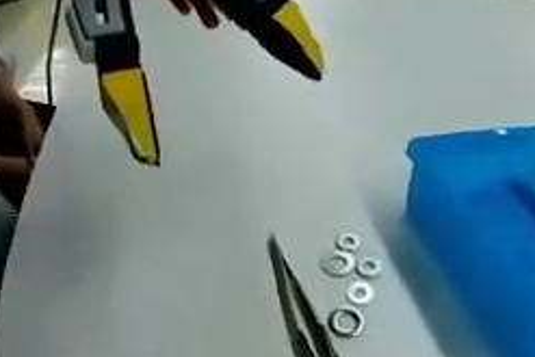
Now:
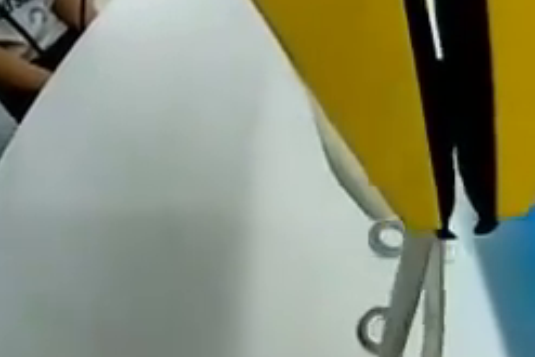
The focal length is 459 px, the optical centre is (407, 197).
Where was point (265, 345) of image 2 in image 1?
[267, 341]
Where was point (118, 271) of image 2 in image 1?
[146, 311]
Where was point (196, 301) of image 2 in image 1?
[212, 322]
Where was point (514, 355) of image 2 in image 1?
[430, 325]
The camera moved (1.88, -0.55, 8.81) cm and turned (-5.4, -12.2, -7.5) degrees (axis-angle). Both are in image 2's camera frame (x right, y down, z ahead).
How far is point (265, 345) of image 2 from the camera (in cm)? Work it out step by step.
In image 1: (267, 341)
Lens distortion: too large to triangulate
Estimated depth: about 14.8 cm
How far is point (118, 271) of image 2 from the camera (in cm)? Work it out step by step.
In image 1: (146, 311)
Lens distortion: too large to triangulate
Estimated depth: about 15.7 cm
